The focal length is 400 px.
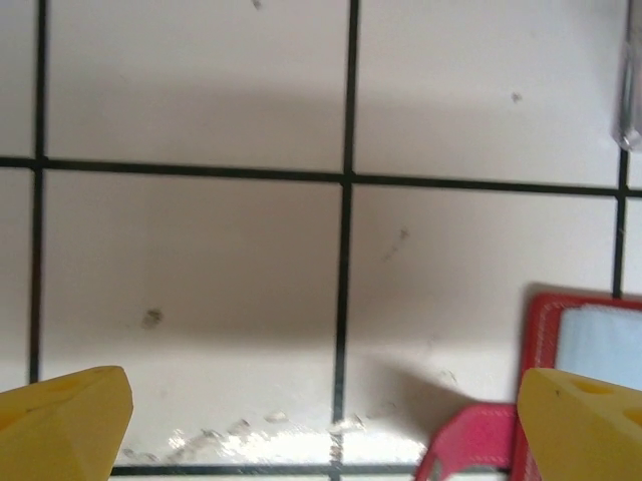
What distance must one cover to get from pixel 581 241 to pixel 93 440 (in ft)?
0.517

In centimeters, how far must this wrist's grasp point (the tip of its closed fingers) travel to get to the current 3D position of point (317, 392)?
4.4

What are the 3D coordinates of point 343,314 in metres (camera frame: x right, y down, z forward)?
(0.008, 0.024, 0.135)

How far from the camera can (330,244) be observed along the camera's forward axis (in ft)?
0.439

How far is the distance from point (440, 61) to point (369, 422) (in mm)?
126

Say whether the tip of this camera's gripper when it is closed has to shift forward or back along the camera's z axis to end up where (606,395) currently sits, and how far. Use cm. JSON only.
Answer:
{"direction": "back", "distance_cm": 2.0}

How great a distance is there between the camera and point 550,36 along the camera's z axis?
0.138m

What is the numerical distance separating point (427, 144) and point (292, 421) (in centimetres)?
10.5

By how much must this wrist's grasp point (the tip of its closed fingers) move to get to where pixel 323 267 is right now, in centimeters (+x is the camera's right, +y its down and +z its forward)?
(0.0, -2.6, 4.0)

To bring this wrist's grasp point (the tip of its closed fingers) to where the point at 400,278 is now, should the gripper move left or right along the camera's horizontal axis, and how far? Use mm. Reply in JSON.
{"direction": "right", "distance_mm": 26}

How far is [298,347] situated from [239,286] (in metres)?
0.029

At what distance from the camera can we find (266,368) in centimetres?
13.3

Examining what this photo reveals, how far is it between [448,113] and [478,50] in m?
0.025

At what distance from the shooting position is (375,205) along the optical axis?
13.5 centimetres

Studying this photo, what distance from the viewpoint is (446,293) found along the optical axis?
137 mm

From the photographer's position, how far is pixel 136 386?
0.130 m

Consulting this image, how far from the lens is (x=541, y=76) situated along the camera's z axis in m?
0.138

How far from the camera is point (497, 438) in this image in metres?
0.138

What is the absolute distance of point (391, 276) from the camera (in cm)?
13.6

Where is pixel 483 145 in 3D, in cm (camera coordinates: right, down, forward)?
(5.7, -3.4, 13.7)

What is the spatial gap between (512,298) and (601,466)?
7.8cm

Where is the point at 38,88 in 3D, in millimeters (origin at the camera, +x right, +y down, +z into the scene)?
(-90, -49, 126)
